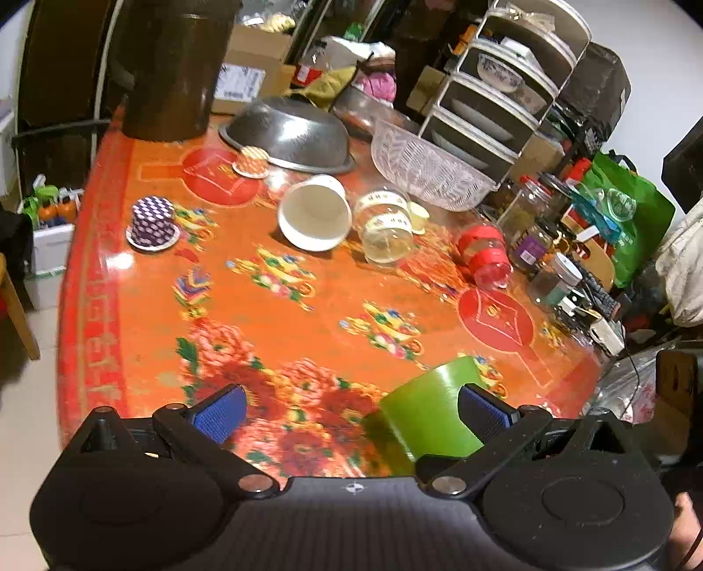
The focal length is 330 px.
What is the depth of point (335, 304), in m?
0.295
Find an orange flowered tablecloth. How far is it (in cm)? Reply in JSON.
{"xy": [307, 307], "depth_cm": 27.9}
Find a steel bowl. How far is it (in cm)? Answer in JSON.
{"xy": [290, 131], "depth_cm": 44.3}
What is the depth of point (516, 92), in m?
0.515
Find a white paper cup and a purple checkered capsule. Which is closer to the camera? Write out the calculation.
White paper cup: pixel (316, 213), depth ≈ 30.4 cm
Purple checkered capsule: pixel (153, 219), depth ≈ 22.6 cm
Compare the depths: 22.6 < 30.4
Answer: purple checkered capsule
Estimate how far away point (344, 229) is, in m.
0.309
